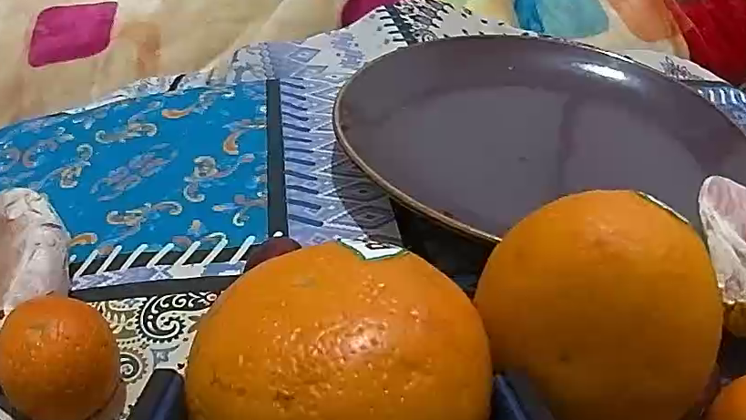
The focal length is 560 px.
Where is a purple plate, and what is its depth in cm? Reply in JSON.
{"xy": [483, 127], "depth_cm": 24.7}
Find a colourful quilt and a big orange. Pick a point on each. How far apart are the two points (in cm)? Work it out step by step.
Colourful quilt: pixel (83, 4), depth ≈ 49.6 cm
Big orange: pixel (336, 370), depth ≈ 9.5 cm
Difference in the image plane ≈ 37.0 cm
Depth difference = 49.6 - 9.5 = 40.1 cm
Total distance = √(difference in the image plane² + depth difference²) = √(37.0² + 40.1²) = 54.6 cm
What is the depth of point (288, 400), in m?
0.094
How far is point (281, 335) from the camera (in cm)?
10.1
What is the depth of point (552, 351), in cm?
11.1
